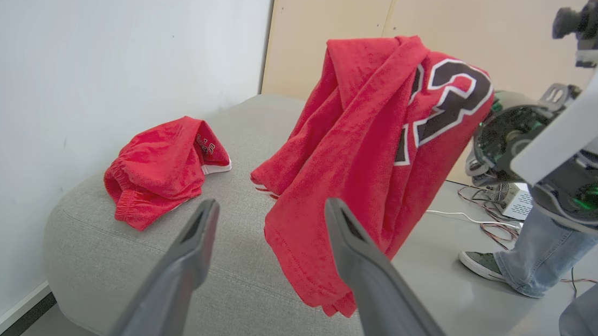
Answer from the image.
Input: Towing the shoe and the clothing away from the lens together, is the shoe the trailing one?
Output: No.
Input: To centre the clothing by trimming the frame, which side should I trim, left or right?
Output: Right.
Input: Approaching the shoe to sweep it apart from the clothing: come at it from the right or left, in camera terms?
Output: Left.
Input: For a time-of-flight sensor at the lens, would the shoe or the clothing return its echo later? Answer the shoe or the clothing.
Output: The shoe.
Input: Is a left pan the correct fix for the shoe being off-centre?
Output: No.
Input: Cropping slivers off the image's lower edge, which object is lost sooner, the clothing or the shoe?
Output: The shoe.
